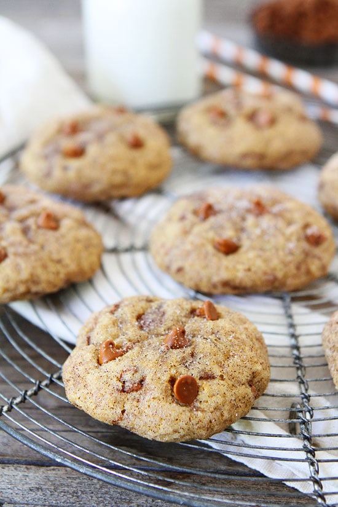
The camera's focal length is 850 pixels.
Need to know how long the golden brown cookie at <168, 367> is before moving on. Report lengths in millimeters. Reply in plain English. About 72 mm, I think.
